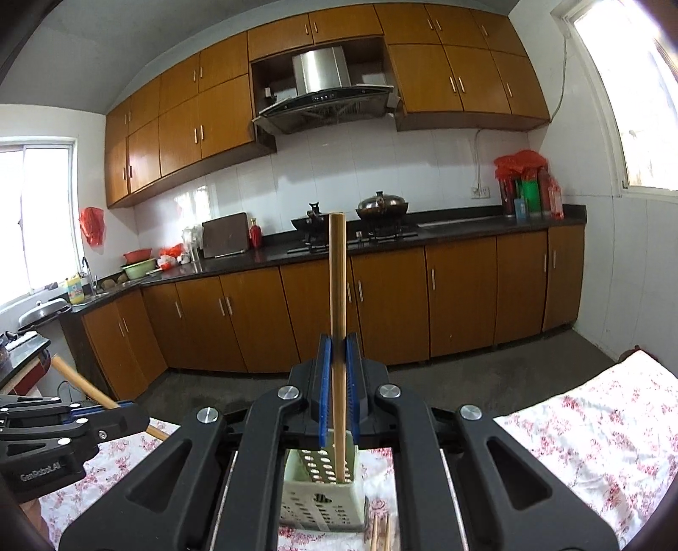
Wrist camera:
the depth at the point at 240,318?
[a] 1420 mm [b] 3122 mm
a
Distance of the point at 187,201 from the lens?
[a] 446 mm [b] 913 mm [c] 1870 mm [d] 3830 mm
c
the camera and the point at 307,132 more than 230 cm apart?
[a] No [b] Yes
a
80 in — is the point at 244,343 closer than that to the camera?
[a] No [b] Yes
b
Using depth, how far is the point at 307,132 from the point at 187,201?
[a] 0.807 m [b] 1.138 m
b
